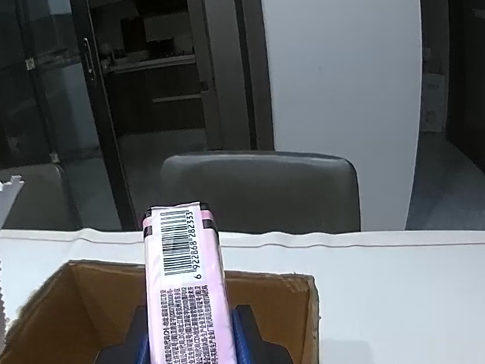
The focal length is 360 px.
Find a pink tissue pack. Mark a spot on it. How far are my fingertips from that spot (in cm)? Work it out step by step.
Where the fingertips would meet: pixel (194, 320), depth ≈ 12.9 cm
Pink tissue pack: pixel (194, 363), depth ≈ 9.7 cm
Forward = object depth − fingertip depth = 9.7 − 12.9 = -3.2 cm
Right of the fingertips ≈ 0.0 cm
Down from the fingertips ≈ 0.4 cm
Total distance = √(forward² + right² + down²) = √((-3.2)² + 0.0² + 0.4²) = 3.2 cm
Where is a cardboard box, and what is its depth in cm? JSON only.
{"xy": [81, 310], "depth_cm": 34.8}
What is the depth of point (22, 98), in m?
1.59
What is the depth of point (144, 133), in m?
3.47
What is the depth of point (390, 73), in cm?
105.6
